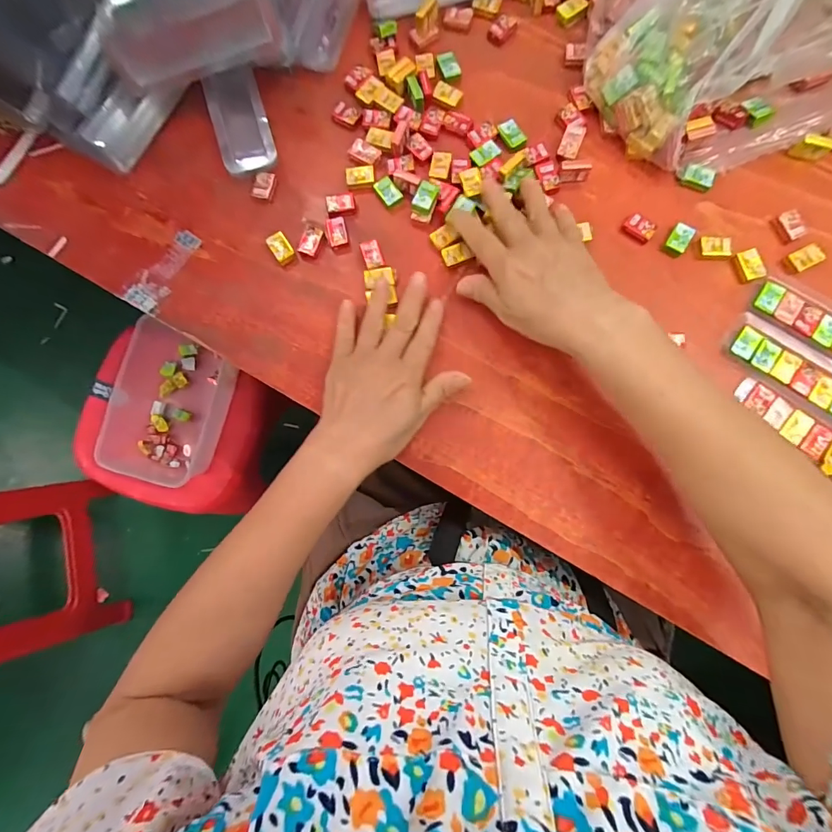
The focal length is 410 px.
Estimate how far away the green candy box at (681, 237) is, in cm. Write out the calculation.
Edges: (687, 224), (671, 254)
Real size ≈ 2.9 cm
Size in pixels = √((687 − 671)² + (254 − 224)²) = 34 px
Distance = focal length × real size / size in pixels = 410 × 2.9 / 34 = 35.0 cm
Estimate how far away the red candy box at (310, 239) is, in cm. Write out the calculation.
Edges: (315, 226), (305, 256)
Real size ≈ 2.8 cm
Size in pixels = √((315 − 305)² + (256 − 226)²) = 32 px
Distance = focal length × real size / size in pixels = 410 × 2.8 / 32 = 35.9 cm
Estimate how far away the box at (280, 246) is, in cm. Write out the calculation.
Edges: (271, 234), (290, 263)
Real size ≈ 3.1 cm
Size in pixels = √((290 − 271)² + (263 − 234)²) = 35 px
Distance = focal length × real size / size in pixels = 410 × 3.1 / 35 = 36.3 cm
